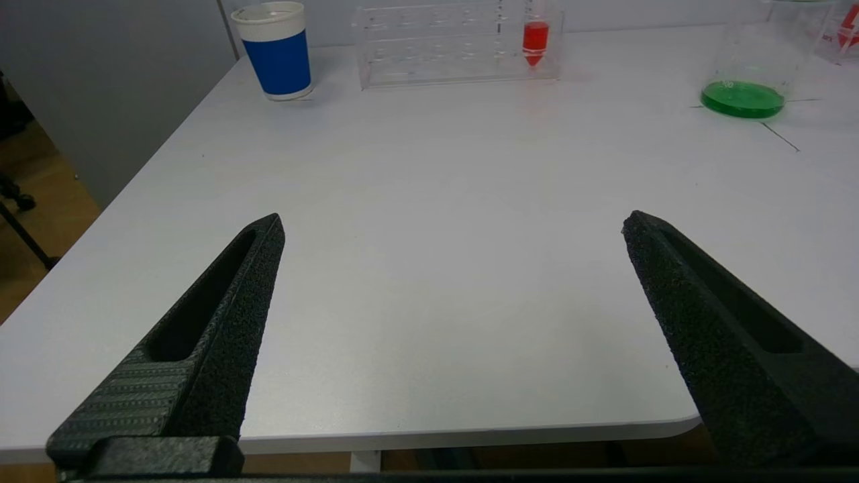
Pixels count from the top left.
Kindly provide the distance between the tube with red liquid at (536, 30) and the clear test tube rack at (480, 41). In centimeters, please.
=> 10.1cm
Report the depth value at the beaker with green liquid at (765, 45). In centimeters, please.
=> 39.6cm
